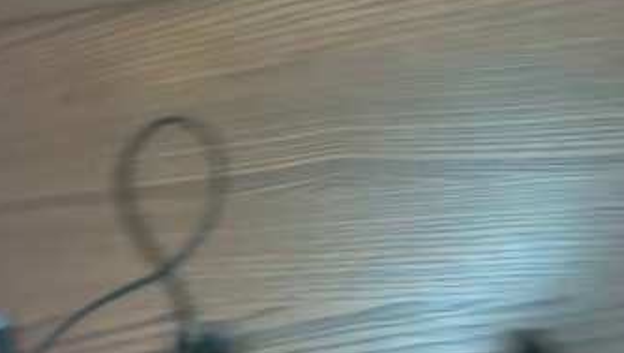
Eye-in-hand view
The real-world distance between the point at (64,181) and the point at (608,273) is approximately 42.0 cm.
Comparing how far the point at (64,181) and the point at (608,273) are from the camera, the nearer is the point at (608,273).
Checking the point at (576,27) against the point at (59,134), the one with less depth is the point at (576,27).
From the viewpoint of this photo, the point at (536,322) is 37.8 cm away.
